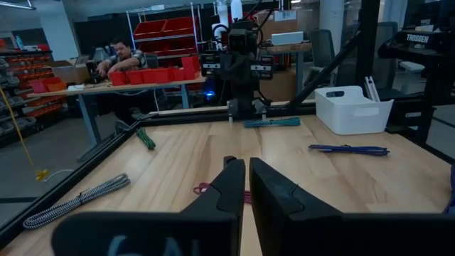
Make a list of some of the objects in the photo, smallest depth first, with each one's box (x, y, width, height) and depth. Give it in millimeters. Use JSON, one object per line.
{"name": "dark blue cable bundle", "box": [309, 144, 81, 12], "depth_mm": 471}
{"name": "white plastic bin", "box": [315, 86, 79, 49], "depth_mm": 529}
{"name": "teal cable bundle", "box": [244, 117, 56, 11], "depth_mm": 669}
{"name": "green cable bundle", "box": [136, 127, 20, 23], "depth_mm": 707}
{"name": "white box", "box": [272, 31, 32, 15], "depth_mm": 2233}
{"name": "red plastic bin", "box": [171, 68, 15, 13], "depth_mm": 2240}
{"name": "red plastic bin", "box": [142, 68, 30, 15], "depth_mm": 2247}
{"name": "red plastic bin", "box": [127, 70, 17, 15], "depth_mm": 2312}
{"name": "red plastic bin", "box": [29, 78, 33, 15], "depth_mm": 2324}
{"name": "red plastic bin", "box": [109, 71, 19, 15], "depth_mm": 2365}
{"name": "cardboard box", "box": [259, 70, 37, 32], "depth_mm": 2576}
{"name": "cardboard box", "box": [49, 56, 41, 29], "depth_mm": 2592}
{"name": "office chair", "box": [304, 30, 31, 55], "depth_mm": 2806}
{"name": "red plastic bin", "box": [163, 17, 35, 19], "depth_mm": 3682}
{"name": "red plastic bin", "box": [134, 20, 32, 19], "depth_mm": 3748}
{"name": "red plastic bin", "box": [139, 41, 29, 15], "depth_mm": 3755}

